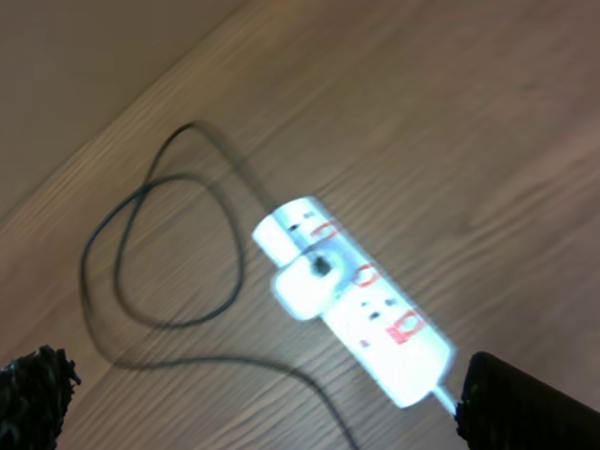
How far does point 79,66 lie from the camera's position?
1.407ft

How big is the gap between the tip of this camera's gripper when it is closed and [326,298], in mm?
254

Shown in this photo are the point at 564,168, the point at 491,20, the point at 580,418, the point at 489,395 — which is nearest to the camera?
the point at 580,418

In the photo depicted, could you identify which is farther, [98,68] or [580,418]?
[98,68]

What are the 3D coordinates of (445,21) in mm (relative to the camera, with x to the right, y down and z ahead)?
(155, -218, 443)

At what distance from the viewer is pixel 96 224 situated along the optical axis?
471mm

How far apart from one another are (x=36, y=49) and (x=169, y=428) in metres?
0.403

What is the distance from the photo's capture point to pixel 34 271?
0.473m

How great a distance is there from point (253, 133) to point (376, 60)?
0.157 metres

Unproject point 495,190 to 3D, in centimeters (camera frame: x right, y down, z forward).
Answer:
(18.1, -3.2, 39.0)

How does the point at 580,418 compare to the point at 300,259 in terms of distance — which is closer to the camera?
the point at 580,418

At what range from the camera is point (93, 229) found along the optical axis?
470 mm

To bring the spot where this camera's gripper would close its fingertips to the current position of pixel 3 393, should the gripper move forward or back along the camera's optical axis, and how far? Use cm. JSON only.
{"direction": "back", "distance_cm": 2.7}

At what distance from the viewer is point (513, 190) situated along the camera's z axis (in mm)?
387

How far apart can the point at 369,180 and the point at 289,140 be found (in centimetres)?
9.9

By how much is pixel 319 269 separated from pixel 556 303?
20.3 cm

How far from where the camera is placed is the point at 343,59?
1.500ft

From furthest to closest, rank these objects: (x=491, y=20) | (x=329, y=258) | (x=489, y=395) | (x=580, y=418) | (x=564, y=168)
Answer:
(x=491, y=20) > (x=564, y=168) > (x=329, y=258) > (x=489, y=395) > (x=580, y=418)

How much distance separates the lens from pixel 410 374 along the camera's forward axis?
13.38 inches

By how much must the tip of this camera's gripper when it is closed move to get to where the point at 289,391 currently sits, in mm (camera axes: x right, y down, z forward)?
(-3, 122, 285)

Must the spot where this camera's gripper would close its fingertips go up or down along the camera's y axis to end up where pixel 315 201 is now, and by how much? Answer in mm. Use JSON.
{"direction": "up", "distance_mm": 58}

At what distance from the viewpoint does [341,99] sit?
44.5 cm

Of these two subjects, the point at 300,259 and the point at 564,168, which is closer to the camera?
the point at 300,259

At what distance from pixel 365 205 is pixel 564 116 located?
0.656 feet

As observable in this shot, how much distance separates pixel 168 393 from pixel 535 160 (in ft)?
1.379

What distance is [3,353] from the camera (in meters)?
0.453

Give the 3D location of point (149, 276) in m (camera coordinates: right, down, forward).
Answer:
(-0.168, 0.058, 0.439)
